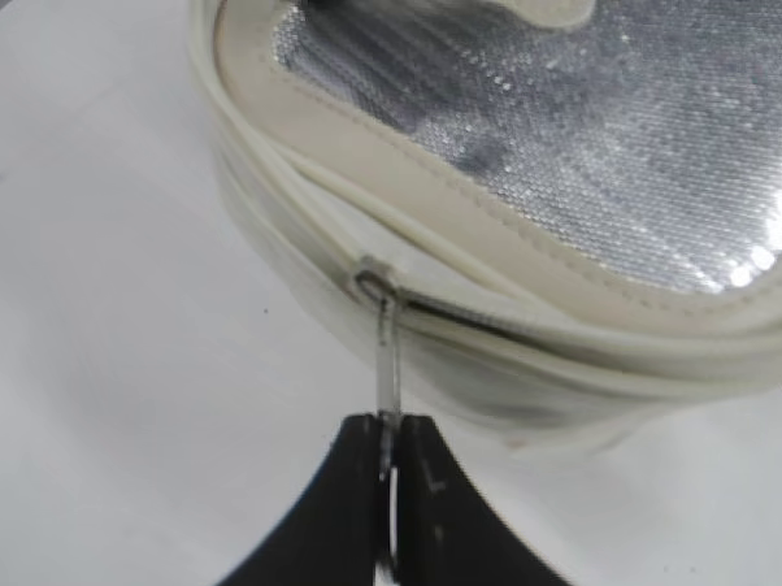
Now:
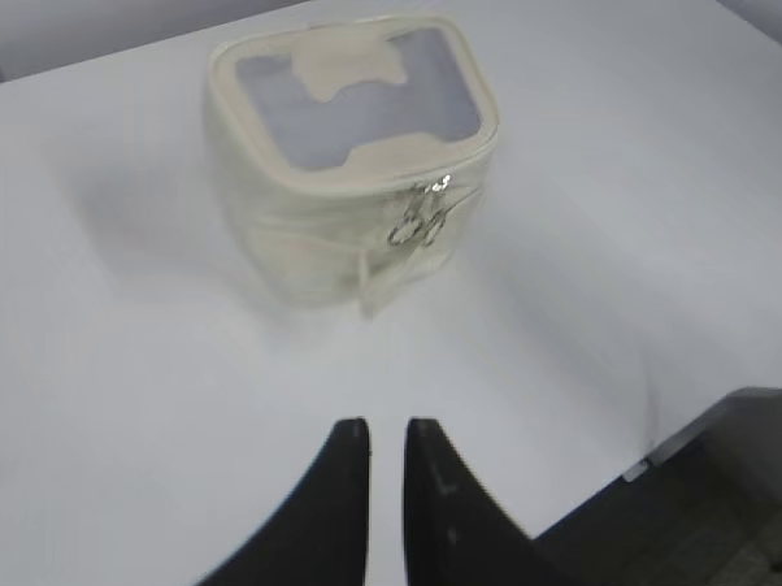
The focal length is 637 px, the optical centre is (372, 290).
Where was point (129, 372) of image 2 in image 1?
out of view
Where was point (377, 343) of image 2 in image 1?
[680, 441]
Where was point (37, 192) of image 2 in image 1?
out of view
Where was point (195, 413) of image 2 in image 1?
out of view
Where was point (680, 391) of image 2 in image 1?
out of view
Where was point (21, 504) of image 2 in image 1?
out of view
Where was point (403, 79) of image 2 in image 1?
out of view
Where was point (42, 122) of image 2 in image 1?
out of view
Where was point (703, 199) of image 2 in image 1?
out of view
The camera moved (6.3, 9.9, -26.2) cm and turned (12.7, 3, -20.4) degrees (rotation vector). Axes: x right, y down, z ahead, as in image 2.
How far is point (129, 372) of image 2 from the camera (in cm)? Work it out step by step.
Same point in image 1: out of view, so can't triangulate
Depth ≈ 44.8 cm
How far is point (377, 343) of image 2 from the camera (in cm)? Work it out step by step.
Same point in image 1: (680, 441)
Lens distortion: small
Corrected for the turn = (680, 441) rotated by (-12.7, -3, 20.4) degrees = (566, 697)
Shift in y = 697 - 343 = 354 px
Pixels from centre = 697 - 290 = 407 px
Depth = (focal length × move down - pixels from centre × move ahead) / shift = (637 × 9.9 - 407 × (-26.2)) / 354 = (6306.3 - (-10663.4)) / 354 = 16969.7 / 354 = 47.9 cm
